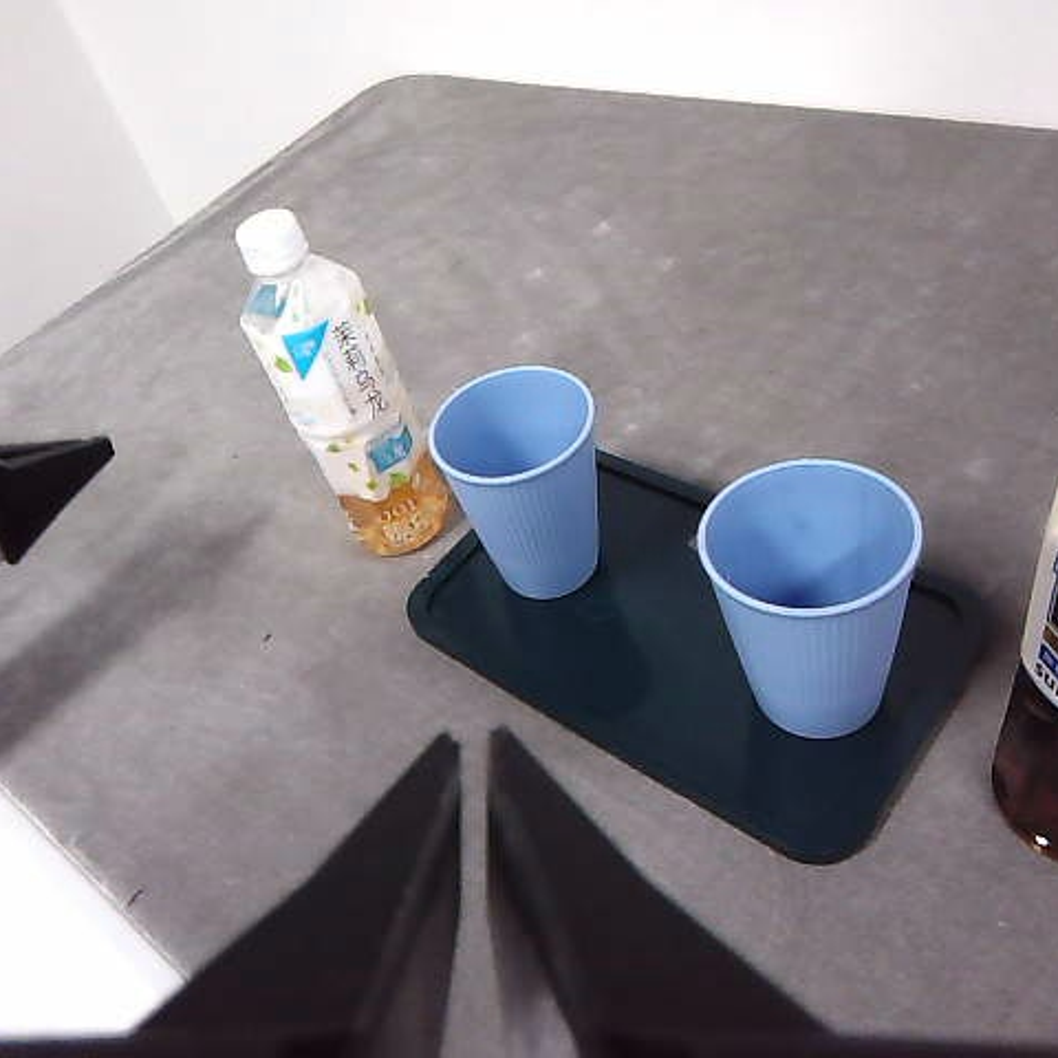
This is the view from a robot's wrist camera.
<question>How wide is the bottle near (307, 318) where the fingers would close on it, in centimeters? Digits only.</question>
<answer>6.2</answer>
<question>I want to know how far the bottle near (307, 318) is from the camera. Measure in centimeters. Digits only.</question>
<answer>49.0</answer>
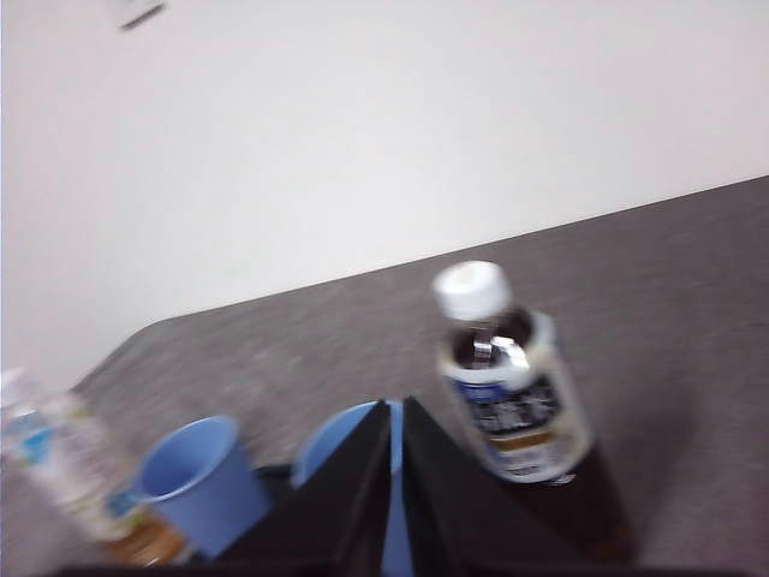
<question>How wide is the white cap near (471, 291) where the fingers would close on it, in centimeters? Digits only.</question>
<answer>3.5</answer>
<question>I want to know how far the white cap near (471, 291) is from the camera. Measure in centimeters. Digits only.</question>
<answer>25.5</answer>
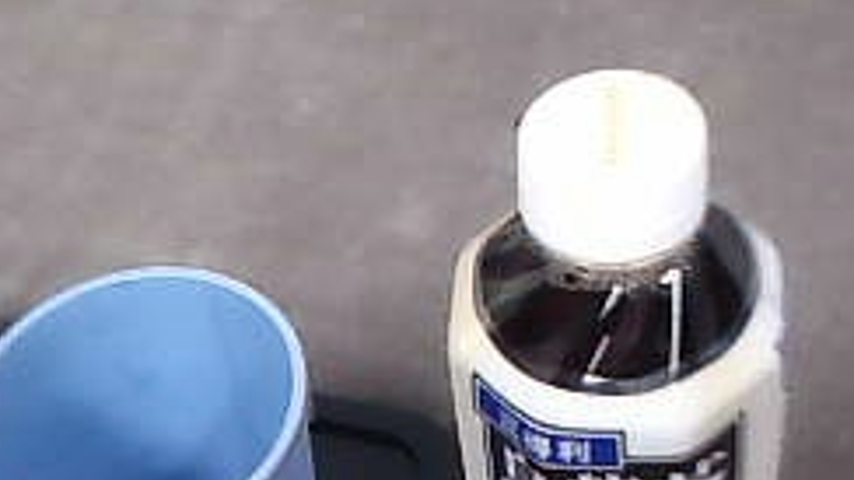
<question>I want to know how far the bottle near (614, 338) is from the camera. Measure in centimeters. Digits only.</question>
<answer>26.7</answer>
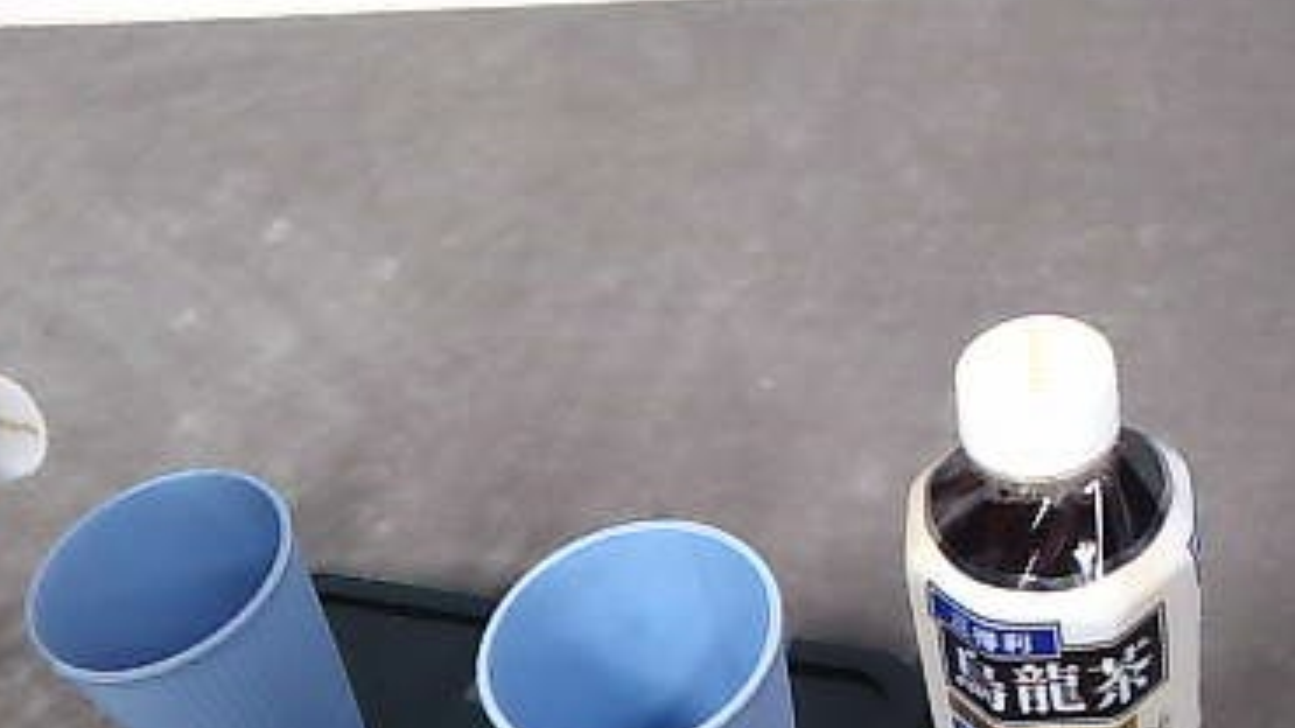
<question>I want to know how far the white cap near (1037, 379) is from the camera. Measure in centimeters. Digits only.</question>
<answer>30.3</answer>
